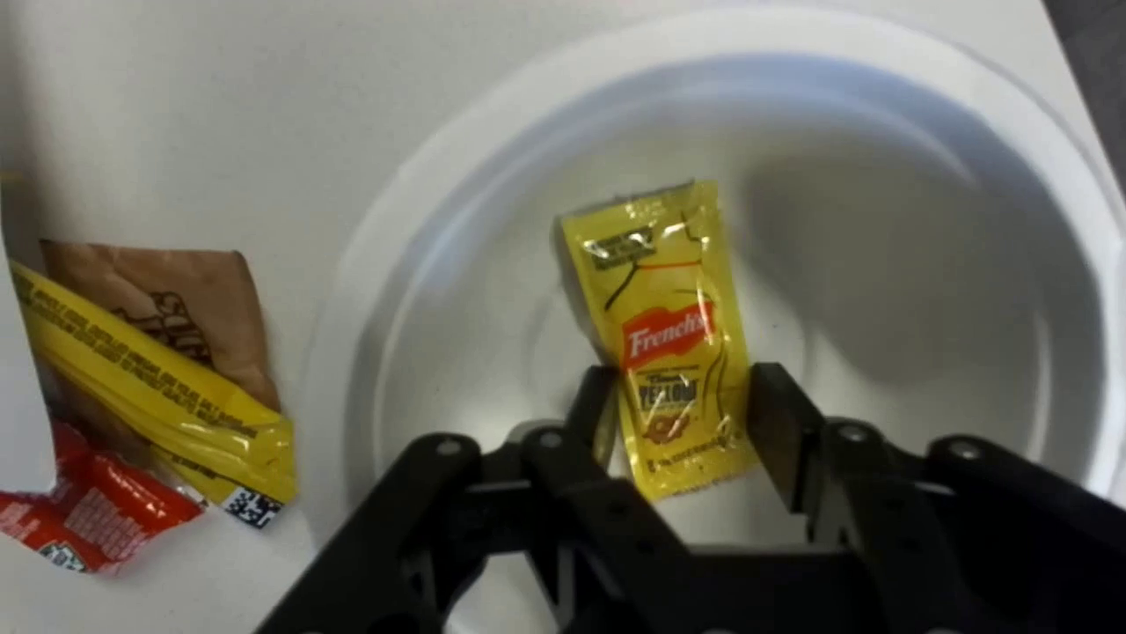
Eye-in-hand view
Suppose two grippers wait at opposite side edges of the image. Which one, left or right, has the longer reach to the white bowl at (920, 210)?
Left.
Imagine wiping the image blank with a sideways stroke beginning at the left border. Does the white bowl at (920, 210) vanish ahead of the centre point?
No.
